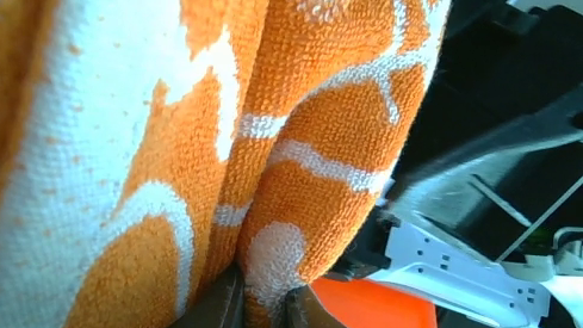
| the orange towel near (247, 110) horizontal offset from tool tip (meters; positive means right) | -0.004 |
| end effector approach distance the orange towel near (247, 110) (meters) | 0.013 |
